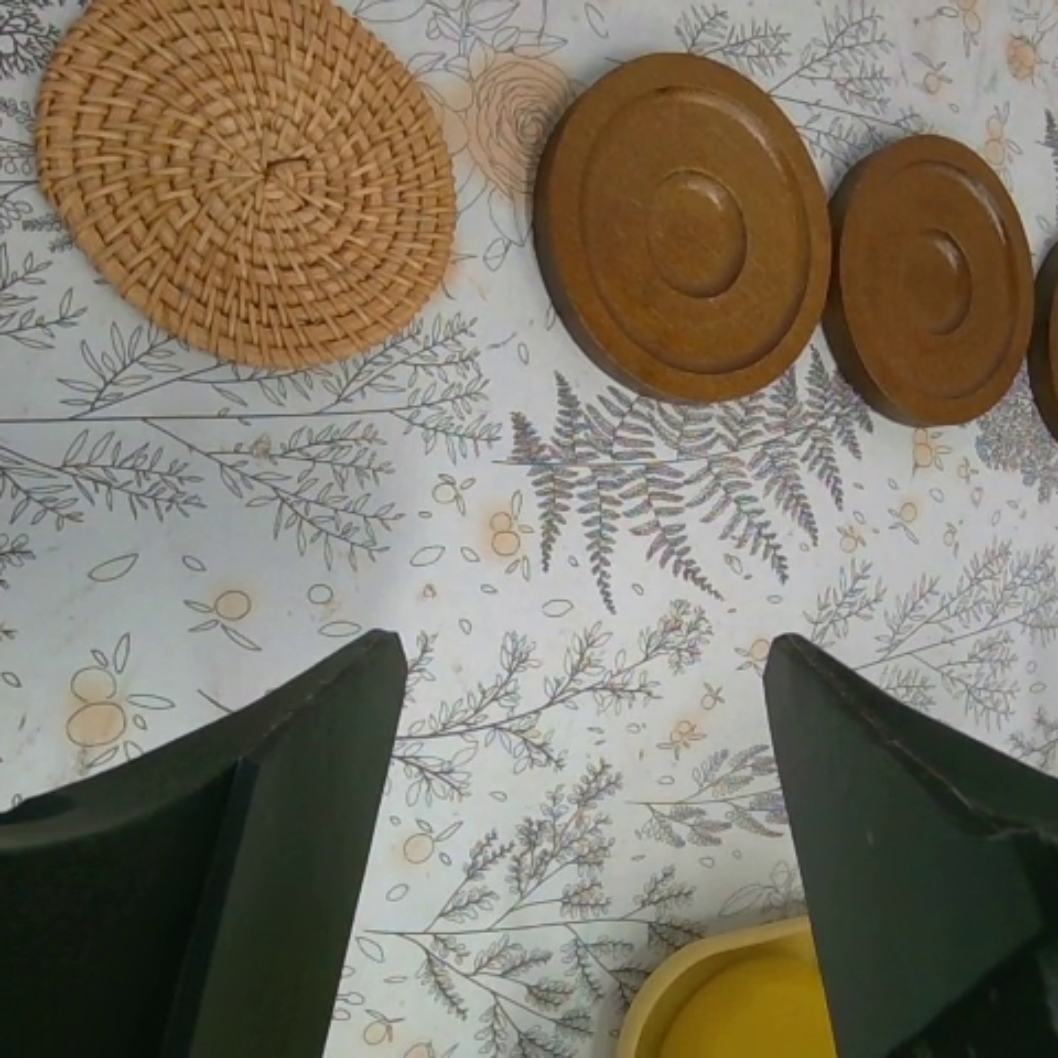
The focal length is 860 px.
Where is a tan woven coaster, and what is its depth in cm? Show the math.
Pixel: (247, 159)
Opposite edges: (42, 184), (452, 184)
Size in pixels = 452 - 42 = 410 px
True size ≈ 9.9 cm
Depth = focal length × true size / size in pixels = 860 × 9.9 / 410 = 20.8 cm
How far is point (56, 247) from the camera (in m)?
0.199
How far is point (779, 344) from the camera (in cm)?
29.1
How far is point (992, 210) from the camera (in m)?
0.338
